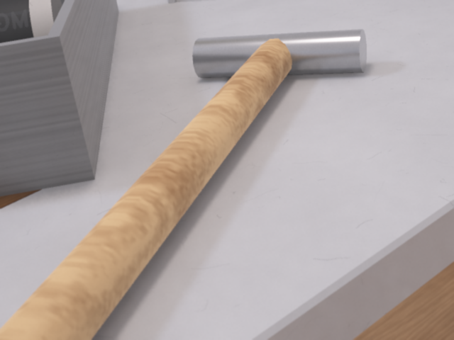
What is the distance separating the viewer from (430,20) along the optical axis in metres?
0.55

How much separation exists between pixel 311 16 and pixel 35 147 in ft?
1.04

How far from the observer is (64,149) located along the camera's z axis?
36.7cm

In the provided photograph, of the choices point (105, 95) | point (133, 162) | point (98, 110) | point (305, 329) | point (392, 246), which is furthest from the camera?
point (105, 95)

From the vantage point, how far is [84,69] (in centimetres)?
40.8

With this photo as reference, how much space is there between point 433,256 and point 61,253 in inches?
6.09

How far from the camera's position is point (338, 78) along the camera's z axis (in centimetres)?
46.3

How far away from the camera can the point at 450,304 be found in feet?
5.04

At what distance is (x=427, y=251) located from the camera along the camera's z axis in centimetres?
29.8

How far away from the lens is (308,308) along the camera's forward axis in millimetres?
255

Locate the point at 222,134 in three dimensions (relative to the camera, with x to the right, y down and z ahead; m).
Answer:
(-0.002, -0.017, 0.355)

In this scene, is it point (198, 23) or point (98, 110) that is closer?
point (98, 110)

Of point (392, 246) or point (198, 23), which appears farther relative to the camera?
point (198, 23)

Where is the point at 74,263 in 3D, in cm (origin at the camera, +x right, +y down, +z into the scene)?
(-5.2, 3.2, 25.3)

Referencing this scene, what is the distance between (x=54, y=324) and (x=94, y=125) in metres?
0.20

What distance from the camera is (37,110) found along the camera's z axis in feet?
1.17

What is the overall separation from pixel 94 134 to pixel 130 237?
14.4 centimetres
